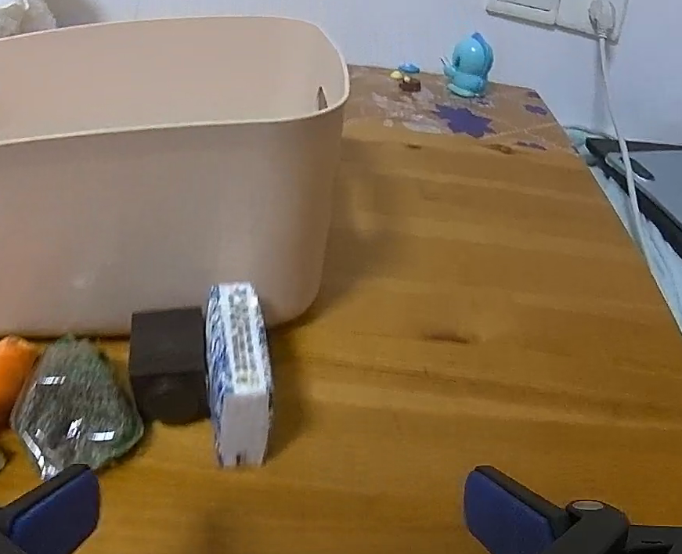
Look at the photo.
What's the distance from my viewpoint to the spot at pixel (335, 432)? Reply in plain English. 245 mm.
From this vantage point, how far off is the spot at pixel (508, 177)? Reply in plain English. Its depth is about 459 mm.
From the camera, how far is the spot at pixel (641, 478)? Reply in plain English. About 233 mm from the camera.
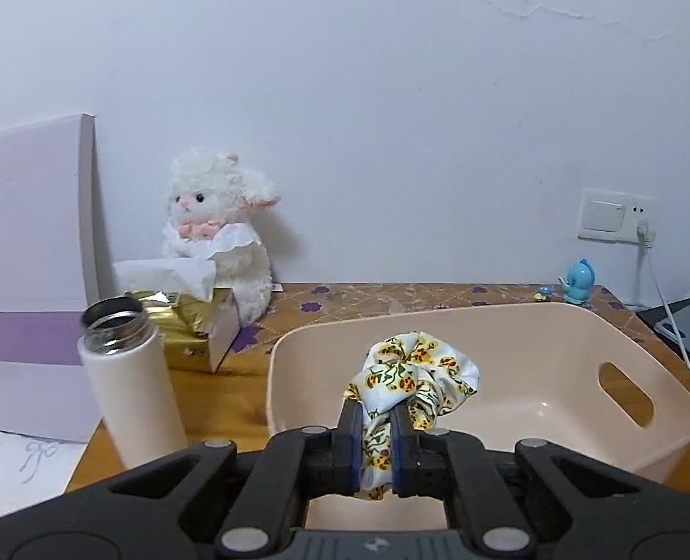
What's the distance from my viewpoint to the spot at pixel (594, 90)? Reply in plain English. 573 mm.
From this vantage point, how far off is the spot at pixel (530, 550)? Reply in plain English. Its depth is about 53 mm.
From the camera, how far is the spot at pixel (8, 336)? Reply in plain English. About 584 mm from the camera.
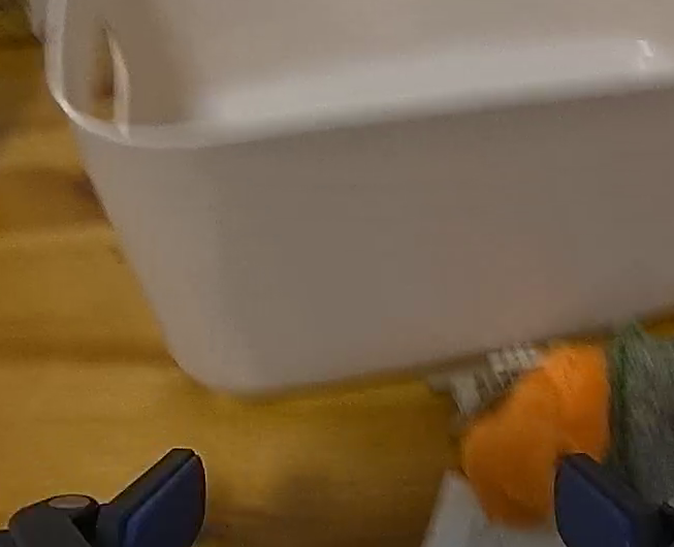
What's the distance from my viewpoint to the spot at pixel (314, 166)? Reply in plain English. 169 mm.
From this vantage point, how far off is the spot at pixel (387, 433)? Reply in plain English. Its depth is about 241 mm.
From the camera, how far is the spot at pixel (274, 171)? Reply in plain English. About 169 mm from the camera.
